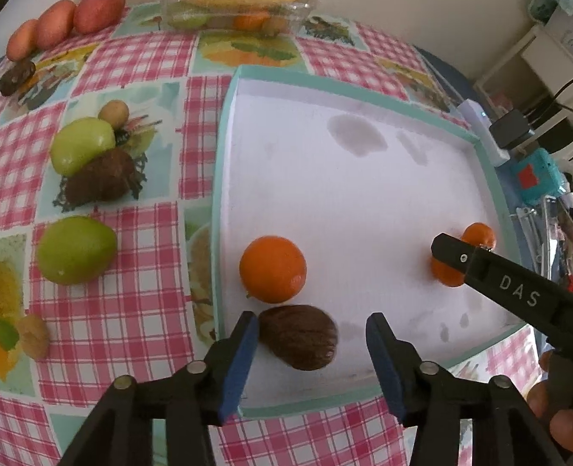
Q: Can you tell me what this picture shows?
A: A black gripper reaches over a white tray with a teal rim that holds a few round fruit-like items, with more lying on a patterned cloth beside it.
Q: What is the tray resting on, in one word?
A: Tablecloth
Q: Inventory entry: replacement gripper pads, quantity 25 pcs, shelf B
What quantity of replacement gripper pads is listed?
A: 25 pcs
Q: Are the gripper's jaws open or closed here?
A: Open
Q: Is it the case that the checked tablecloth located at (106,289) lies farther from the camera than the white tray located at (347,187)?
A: No
